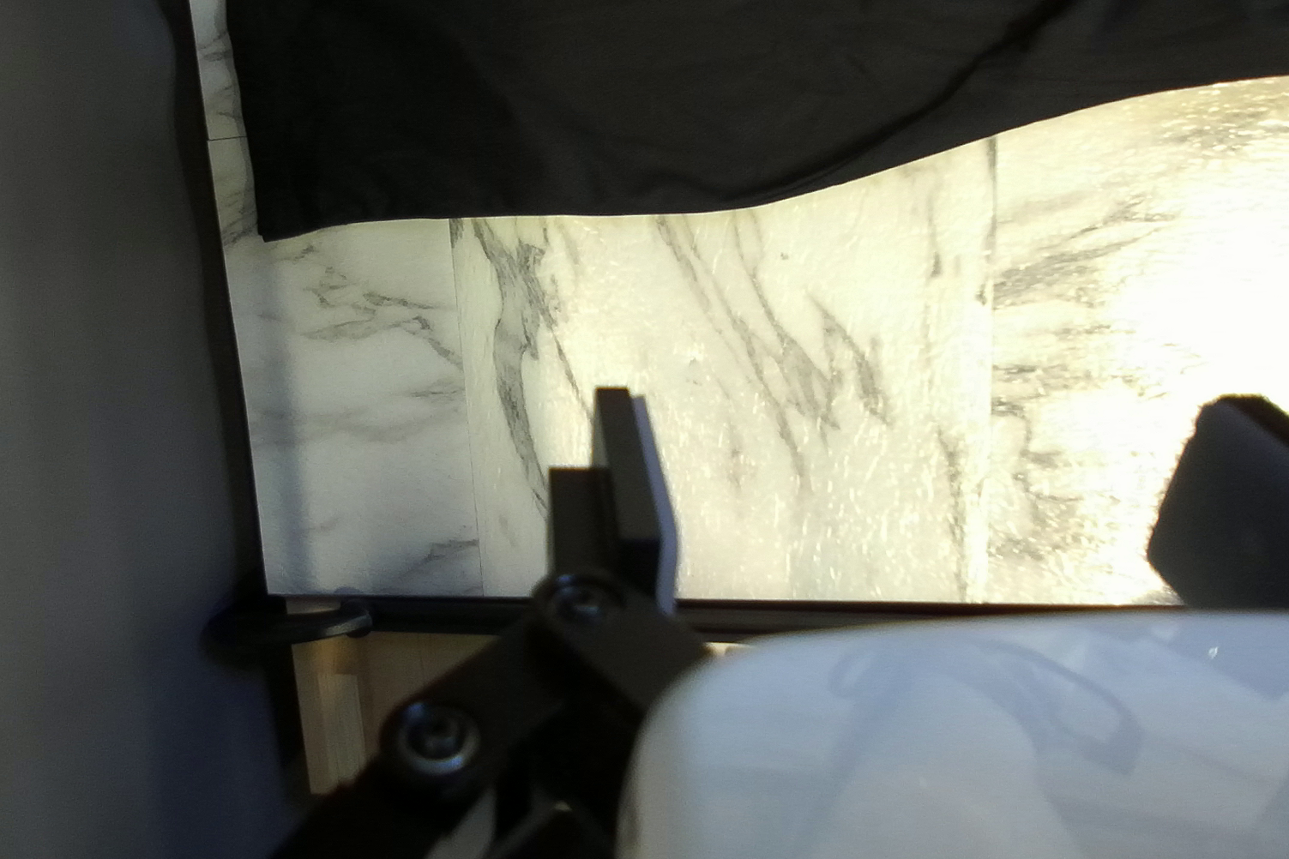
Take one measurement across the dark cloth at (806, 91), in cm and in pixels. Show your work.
Actual size ≈ 50.7 cm
Endpoints: (242, 91), (1155, 91)
Apparent size = 1155 − 242 = 913 px
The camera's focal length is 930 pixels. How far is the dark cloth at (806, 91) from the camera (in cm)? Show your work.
Distance = focal length × actual size ÷ apparent size = 930 × 50.7 ÷ 913 = 51.6 cm
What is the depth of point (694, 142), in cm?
52.5
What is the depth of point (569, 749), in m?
0.102
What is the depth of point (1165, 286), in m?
0.489
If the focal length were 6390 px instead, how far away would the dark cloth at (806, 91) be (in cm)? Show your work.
Distance = focal length × actual size ÷ apparent size = 6390 × 50.7 ÷ 913 = 354.8 cm
